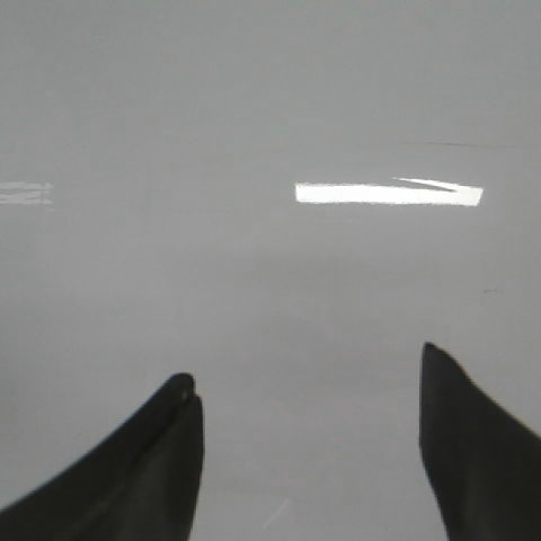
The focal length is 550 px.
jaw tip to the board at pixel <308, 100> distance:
299 mm
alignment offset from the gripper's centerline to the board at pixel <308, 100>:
2 mm to the left, then 38 mm up
